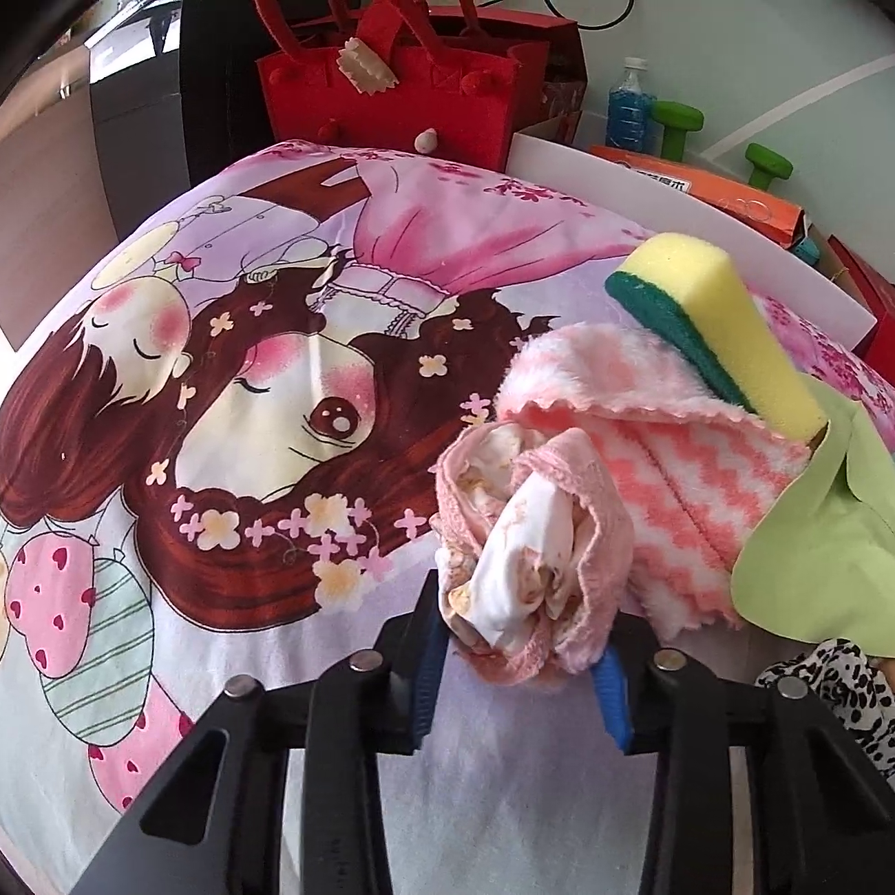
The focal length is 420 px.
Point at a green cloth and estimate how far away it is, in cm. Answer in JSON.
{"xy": [840, 560], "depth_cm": 11.6}
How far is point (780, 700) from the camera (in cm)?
6.1
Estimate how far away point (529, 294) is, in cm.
21.3
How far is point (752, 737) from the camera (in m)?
0.062
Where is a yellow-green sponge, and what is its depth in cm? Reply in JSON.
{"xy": [679, 284], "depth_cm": 11.3}
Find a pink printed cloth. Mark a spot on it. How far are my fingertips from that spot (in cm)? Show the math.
Where the fingertips would meet: pixel (510, 583), depth ~ 13.1 cm
Pink printed cloth: pixel (534, 527), depth ~ 8.4 cm
Ahead = object depth - fingertip depth = 8.4 - 13.1 = -4.7 cm
Right of the fingertips ~ 0.5 cm
Down from the fingertips ~ -2.4 cm
Straight-line distance = sqrt(ahead**2 + right**2 + down**2) = sqrt((-4.7)**2 + 0.5**2 + (-2.4)**2) = 5.3 cm
